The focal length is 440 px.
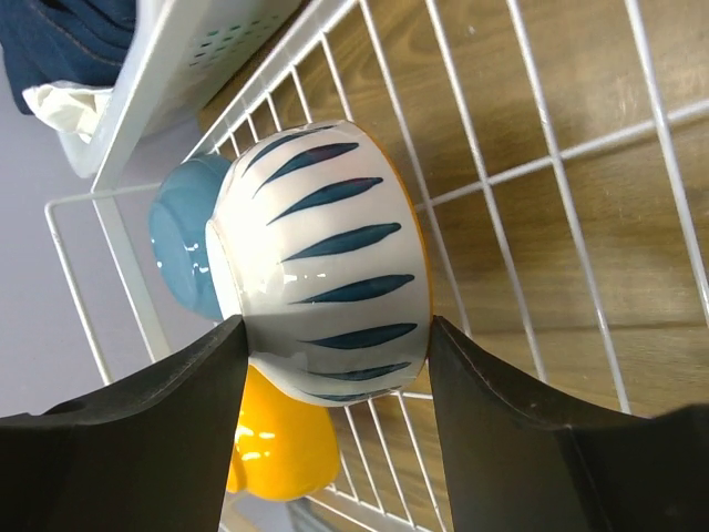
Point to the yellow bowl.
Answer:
[284,449]

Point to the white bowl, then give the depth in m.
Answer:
(321, 255), 0.125 m

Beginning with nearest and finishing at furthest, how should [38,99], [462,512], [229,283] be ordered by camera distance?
[462,512] < [229,283] < [38,99]

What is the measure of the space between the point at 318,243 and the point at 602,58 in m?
0.12

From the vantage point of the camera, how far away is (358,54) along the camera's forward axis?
0.23 meters

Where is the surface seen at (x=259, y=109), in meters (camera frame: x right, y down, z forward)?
(-0.068, -0.114, 0.303)

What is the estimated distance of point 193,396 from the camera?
9.7cm

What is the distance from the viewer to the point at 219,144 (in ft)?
0.93

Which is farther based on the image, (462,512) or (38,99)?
(38,99)

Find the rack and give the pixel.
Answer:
(557, 157)

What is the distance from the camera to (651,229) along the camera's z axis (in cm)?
15.4

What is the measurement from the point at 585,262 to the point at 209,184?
201mm

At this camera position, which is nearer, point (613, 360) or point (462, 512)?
point (462, 512)

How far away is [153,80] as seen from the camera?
180 millimetres

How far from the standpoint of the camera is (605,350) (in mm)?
180

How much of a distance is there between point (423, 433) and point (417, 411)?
0.02 meters

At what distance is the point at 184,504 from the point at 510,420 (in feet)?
0.23

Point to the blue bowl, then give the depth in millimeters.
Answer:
(176, 237), 256 millimeters

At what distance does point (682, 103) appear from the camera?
137 mm

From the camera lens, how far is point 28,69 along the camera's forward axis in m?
0.29

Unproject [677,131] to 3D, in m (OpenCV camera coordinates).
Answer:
(0.105, -0.046, 0.140)
